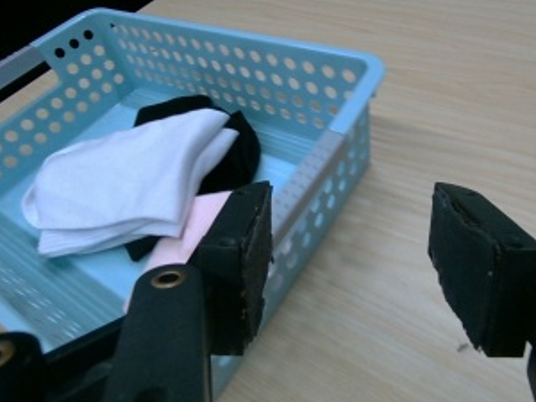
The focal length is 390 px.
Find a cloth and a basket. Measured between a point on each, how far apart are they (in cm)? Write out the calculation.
Cloth: pixel (113, 188), depth ≈ 26.5 cm
Basket: pixel (127, 59), depth ≈ 36.9 cm
Difference in the image plane ≈ 12.9 cm
Depth difference = 36.9 - 26.5 = 10.4 cm
Total distance = √(difference in the image plane² + depth difference²) = √(12.9² + 10.4²) = 16.6 cm
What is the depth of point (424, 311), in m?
0.21
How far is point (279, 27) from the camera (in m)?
0.44
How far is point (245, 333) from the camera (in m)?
0.07
